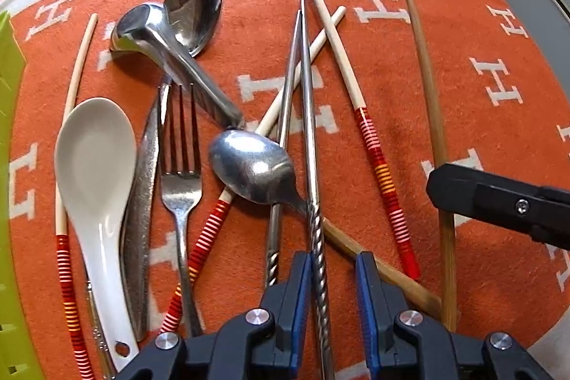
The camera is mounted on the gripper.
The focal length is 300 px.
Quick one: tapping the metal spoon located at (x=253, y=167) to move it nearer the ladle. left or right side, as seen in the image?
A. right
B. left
A. right
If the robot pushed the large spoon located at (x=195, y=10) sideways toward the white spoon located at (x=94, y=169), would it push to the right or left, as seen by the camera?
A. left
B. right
A. left
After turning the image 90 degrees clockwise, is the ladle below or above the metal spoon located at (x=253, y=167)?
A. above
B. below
A. above
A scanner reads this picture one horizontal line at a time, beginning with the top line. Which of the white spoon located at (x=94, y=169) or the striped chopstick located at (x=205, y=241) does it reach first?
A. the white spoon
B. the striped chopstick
A. the white spoon
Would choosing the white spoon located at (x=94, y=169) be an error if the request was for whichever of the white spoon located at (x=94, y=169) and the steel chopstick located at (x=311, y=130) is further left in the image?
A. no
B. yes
A. no
